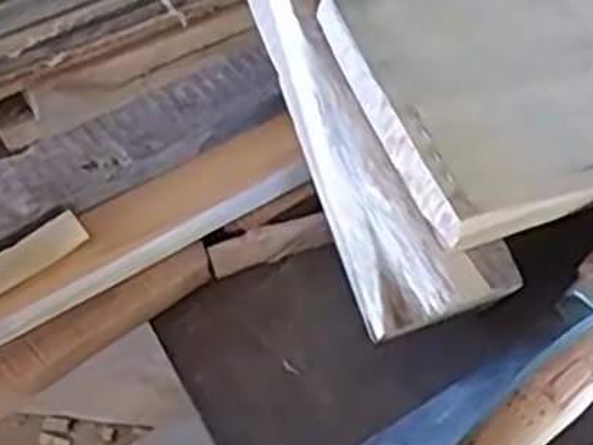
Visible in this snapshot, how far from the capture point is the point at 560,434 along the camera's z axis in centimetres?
38.9

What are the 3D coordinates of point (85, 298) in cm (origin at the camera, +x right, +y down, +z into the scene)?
(-10.5, 3.8, 44.5)

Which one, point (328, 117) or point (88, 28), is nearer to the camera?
point (328, 117)

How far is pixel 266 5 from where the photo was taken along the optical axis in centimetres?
48.1

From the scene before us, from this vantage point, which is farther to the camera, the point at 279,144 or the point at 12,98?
the point at 12,98

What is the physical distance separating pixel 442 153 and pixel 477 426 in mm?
120

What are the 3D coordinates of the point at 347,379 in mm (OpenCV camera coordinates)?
(24, 75, 424)

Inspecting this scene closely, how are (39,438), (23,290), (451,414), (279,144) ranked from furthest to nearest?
(39,438) > (279,144) > (23,290) > (451,414)

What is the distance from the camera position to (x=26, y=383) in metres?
0.421

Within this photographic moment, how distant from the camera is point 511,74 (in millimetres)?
440

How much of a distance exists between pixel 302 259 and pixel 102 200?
0.359ft

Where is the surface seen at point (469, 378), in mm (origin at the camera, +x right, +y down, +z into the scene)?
(77, 69, 394)

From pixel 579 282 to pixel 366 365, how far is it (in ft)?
0.347

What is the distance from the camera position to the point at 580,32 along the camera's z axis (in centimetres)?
46.0

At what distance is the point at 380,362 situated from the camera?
1.395 ft

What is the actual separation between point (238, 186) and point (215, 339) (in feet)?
0.264

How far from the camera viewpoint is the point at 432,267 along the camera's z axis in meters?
0.404

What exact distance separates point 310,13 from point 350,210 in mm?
107

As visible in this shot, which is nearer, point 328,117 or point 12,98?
point 328,117

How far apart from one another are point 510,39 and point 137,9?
1.006 m

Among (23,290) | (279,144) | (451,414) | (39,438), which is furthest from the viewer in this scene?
(39,438)

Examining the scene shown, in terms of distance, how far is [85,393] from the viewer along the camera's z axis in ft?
4.175

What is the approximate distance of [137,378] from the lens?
4.237ft
